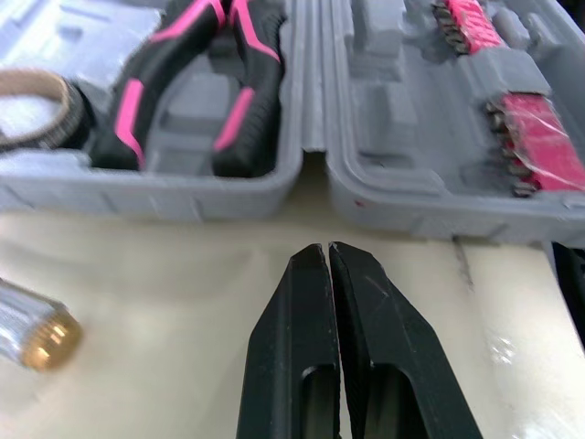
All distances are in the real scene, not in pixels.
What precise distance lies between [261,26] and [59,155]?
0.087 metres

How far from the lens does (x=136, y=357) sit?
3.30 inches

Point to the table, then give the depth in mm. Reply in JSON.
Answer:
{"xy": [175, 303], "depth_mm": 91}

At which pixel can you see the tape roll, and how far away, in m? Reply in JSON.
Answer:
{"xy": [41, 104], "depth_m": 0.110}

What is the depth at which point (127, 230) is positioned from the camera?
9.9cm

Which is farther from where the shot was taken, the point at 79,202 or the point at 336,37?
the point at 336,37

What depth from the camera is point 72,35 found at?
132 millimetres

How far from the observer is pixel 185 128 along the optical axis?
4.44 inches

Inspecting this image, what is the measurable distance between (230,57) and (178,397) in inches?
4.73

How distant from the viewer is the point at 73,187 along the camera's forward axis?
0.310ft

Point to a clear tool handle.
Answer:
(32, 332)

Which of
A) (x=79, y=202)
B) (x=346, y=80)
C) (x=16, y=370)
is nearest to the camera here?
(x=16, y=370)

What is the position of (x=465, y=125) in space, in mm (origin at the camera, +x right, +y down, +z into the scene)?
(62, -35, 131)

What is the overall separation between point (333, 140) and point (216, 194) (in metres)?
0.036

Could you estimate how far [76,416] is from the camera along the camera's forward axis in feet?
0.248

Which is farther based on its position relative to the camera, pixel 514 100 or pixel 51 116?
pixel 514 100

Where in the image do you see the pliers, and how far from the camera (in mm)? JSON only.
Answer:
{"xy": [249, 130], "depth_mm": 106}

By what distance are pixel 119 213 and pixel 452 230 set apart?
0.097 meters

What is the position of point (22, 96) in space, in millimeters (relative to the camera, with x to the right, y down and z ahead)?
(-86, -39, 111)

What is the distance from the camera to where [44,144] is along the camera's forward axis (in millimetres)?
99

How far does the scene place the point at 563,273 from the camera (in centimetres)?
11.3

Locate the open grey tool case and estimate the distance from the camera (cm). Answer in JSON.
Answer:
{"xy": [393, 196], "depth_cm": 9.6}
